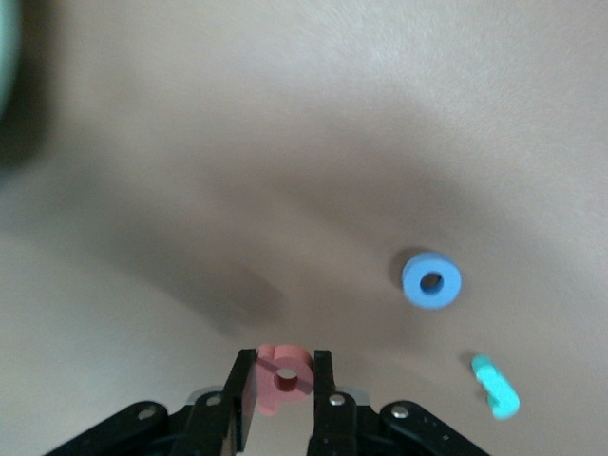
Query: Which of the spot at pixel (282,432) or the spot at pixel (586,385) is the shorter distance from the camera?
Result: The spot at pixel (586,385) is the nearer one.
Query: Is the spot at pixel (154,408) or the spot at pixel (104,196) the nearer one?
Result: The spot at pixel (154,408), I think.
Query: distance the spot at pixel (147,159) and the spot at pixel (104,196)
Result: Close to 30 mm.
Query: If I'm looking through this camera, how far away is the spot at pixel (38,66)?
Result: 152 mm or so.
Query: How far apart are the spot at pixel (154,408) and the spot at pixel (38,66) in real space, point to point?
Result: Roughly 144 mm in a straight line.
